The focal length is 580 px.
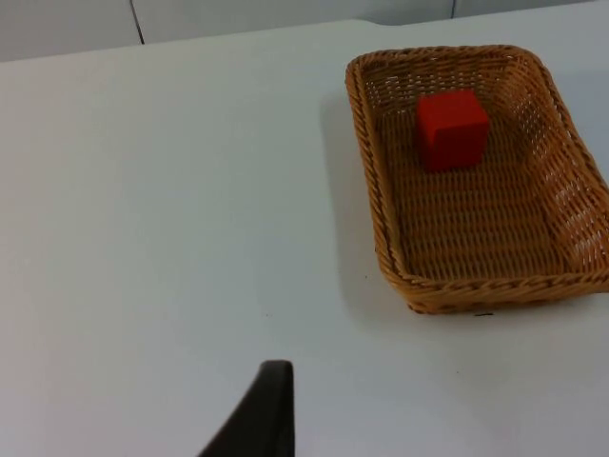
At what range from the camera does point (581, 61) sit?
667mm

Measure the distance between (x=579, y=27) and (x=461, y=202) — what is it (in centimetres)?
36.2

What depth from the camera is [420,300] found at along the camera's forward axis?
15.51 inches

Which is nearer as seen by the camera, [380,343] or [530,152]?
[380,343]

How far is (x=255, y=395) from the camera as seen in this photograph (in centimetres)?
12.9

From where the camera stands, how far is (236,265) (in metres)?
0.487

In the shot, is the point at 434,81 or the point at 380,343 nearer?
the point at 380,343

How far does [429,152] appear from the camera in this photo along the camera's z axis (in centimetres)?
51.1

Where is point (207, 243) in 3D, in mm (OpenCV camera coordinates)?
(-87, 4, 504)

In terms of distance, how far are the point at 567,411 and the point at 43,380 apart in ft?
1.207

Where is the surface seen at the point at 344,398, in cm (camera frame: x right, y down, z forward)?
(2.6, 11.2, 40.9)

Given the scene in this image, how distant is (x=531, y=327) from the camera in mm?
443

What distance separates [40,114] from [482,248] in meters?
0.472

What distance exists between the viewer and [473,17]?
73.3cm

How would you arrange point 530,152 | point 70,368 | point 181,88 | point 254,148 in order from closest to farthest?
1. point 70,368
2. point 530,152
3. point 254,148
4. point 181,88

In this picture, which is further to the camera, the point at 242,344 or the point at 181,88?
the point at 181,88

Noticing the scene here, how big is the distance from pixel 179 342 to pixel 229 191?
161mm

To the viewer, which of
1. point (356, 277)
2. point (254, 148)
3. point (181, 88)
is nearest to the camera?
point (356, 277)

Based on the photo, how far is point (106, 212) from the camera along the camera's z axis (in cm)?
52.9

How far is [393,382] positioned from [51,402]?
0.241m

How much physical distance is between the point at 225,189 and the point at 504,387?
0.295 m

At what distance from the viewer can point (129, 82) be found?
659 millimetres

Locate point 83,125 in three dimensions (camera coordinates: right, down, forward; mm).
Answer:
(-234, -118, 611)
